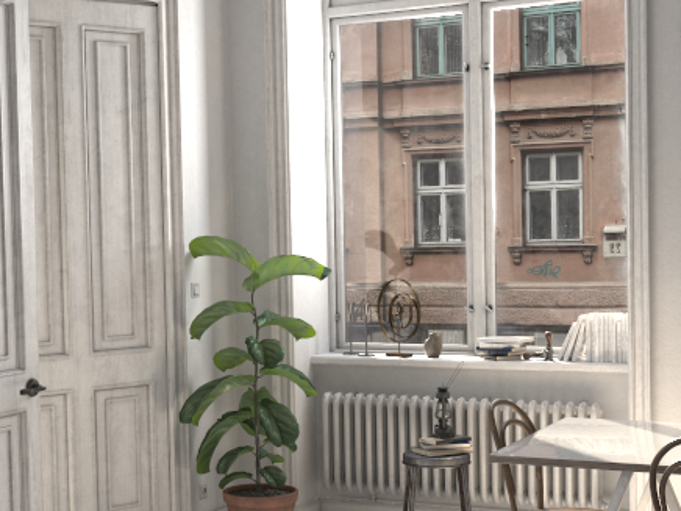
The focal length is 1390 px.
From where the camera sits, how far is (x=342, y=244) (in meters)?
7.95

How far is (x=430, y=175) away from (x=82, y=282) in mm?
2119

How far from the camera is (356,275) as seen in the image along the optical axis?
7937 mm

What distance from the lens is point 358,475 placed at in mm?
7508

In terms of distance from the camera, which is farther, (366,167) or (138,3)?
(366,167)

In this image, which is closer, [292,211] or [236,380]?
[236,380]

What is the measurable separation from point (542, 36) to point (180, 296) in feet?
7.70

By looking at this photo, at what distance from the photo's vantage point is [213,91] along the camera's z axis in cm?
750

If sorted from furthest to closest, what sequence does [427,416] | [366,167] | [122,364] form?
[366,167] > [427,416] > [122,364]

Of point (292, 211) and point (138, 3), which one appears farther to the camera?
point (292, 211)

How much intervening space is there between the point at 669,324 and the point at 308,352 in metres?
1.99

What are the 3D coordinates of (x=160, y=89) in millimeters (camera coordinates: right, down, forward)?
(-921, -845, 7038)

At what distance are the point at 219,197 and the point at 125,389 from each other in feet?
4.13

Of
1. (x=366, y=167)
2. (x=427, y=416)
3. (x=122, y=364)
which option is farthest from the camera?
(x=366, y=167)

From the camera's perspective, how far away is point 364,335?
793cm

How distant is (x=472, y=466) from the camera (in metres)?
7.25

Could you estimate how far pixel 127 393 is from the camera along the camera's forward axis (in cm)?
690

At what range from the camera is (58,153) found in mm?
6628

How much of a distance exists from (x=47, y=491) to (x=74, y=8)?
7.70 feet

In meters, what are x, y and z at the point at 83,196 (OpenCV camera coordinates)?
(-1.26, -0.29, 6.70)

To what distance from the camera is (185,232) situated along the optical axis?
284 inches

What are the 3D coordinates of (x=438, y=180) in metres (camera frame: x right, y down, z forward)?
(0.53, -0.41, 7.73)

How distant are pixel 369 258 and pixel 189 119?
1361 mm
